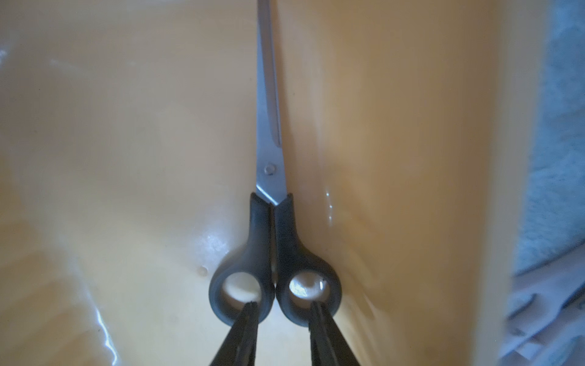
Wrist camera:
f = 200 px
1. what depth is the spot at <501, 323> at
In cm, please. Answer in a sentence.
Measured from the camera, the spot at <501, 323> is 11.4 cm away.
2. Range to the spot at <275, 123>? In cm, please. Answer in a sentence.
The estimated depth of the spot at <275, 123> from the camera is 9.2 cm.
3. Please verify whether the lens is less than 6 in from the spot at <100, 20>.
yes
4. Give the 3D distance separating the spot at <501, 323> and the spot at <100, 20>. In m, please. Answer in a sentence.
The spot at <100, 20> lies at a distance from the spot at <501, 323> of about 0.235 m.
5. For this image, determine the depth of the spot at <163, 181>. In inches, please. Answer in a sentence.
The spot at <163, 181> appears at a camera distance of 3.8 in.
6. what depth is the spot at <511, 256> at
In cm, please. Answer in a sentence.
The spot at <511, 256> has a depth from the camera of 10.8 cm.
